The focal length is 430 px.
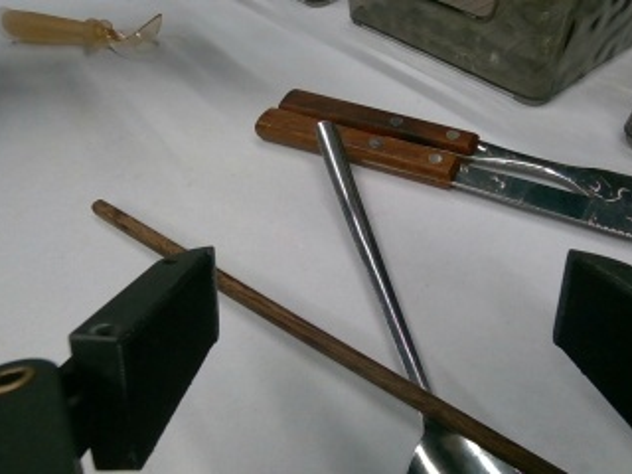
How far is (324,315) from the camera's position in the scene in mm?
147

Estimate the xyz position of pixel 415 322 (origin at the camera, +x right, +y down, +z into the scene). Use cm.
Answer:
(3.3, 2.8, 14.0)

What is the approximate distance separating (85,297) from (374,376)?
112 millimetres

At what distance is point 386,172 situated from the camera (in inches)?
7.36

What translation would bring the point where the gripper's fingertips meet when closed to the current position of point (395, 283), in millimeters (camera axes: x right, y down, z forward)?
(12, 10, 40)

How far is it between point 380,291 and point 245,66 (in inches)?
7.12

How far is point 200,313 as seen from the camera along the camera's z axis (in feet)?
0.284

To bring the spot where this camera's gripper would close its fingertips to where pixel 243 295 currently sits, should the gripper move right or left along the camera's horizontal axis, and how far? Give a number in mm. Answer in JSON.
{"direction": "left", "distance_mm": 41}

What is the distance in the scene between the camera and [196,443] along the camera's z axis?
126 millimetres

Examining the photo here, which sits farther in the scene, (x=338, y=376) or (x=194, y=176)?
(x=194, y=176)

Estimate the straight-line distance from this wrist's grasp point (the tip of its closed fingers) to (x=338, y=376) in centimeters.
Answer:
4.3

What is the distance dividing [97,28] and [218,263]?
0.232 m

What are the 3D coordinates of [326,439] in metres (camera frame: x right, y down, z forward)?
(0.003, 0.057, 0.121)

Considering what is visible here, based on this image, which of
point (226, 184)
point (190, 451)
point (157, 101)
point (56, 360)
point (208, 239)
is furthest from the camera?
point (157, 101)

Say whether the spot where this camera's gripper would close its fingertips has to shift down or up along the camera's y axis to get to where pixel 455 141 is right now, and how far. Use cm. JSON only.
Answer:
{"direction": "up", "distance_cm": 4.8}

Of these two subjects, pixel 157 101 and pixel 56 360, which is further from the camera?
pixel 157 101

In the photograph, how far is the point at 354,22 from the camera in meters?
0.282

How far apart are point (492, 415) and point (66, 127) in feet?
0.830

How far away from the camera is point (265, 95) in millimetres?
241

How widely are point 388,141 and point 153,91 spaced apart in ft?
0.504

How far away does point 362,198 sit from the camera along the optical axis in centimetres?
18.0

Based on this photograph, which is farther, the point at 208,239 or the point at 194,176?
the point at 194,176

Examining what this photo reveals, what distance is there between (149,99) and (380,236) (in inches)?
6.64

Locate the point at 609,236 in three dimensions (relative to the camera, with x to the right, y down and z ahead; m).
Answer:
(0.108, 0.000, 0.150)

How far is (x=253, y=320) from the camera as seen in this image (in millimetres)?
149

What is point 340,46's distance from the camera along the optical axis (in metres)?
0.266

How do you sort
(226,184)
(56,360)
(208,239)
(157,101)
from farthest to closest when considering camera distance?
(157,101) > (226,184) > (208,239) > (56,360)
